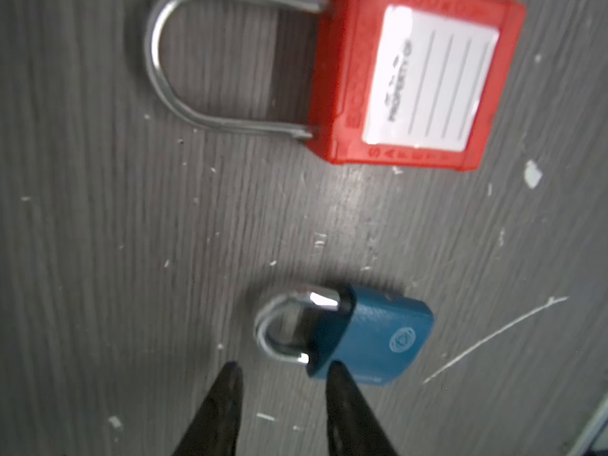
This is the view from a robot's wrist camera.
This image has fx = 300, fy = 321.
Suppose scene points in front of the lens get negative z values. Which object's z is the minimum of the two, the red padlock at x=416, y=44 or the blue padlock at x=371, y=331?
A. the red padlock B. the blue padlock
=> B
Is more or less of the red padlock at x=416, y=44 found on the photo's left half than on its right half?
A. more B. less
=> B
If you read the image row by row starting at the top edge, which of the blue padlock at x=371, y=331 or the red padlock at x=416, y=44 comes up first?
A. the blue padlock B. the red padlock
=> B
